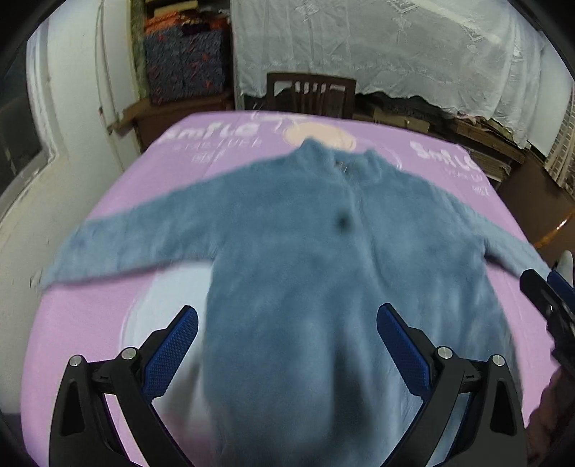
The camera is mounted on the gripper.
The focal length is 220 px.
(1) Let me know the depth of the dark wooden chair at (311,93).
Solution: About 71.5 centimetres from the camera.
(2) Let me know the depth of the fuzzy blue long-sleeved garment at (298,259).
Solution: About 20.4 centimetres from the camera.
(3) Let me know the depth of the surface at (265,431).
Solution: About 11.0 centimetres from the camera.
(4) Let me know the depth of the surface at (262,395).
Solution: About 12.7 centimetres from the camera.
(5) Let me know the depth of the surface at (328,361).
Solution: About 14.5 centimetres from the camera.
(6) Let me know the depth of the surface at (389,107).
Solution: About 88.9 centimetres from the camera.
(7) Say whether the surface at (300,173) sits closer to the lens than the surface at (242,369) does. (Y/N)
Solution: N
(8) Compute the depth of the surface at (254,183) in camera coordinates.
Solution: Maybe 27.3 centimetres.
